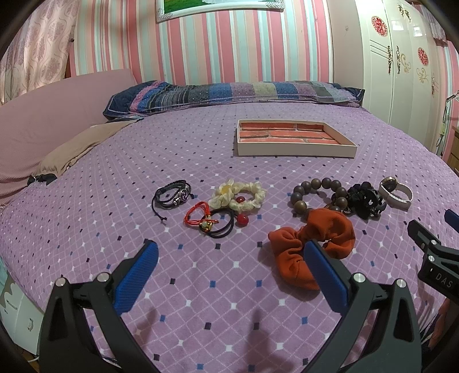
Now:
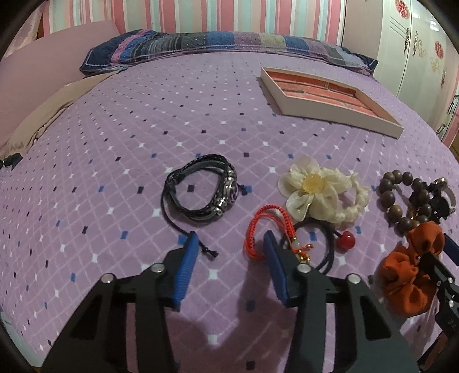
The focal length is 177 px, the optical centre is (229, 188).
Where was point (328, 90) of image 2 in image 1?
[295, 130]
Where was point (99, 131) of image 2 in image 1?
[122, 167]
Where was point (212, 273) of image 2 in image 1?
[166, 229]
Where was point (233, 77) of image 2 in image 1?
[219, 129]
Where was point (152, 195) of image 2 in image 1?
[148, 199]
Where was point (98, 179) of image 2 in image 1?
[121, 192]
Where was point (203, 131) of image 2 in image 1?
[183, 169]
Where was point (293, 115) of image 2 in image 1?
[245, 155]
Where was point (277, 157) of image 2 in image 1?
[220, 181]
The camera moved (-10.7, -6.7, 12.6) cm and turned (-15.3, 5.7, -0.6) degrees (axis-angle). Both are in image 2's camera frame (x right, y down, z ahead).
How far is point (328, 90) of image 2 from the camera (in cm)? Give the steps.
In image 1: (295, 130)
Lens distortion: too large to triangulate
Depth by eye ≈ 40.1 cm
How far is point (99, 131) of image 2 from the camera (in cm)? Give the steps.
In image 1: (122, 167)
Lens distortion: too large to triangulate
Depth by eye ≈ 25.0 cm
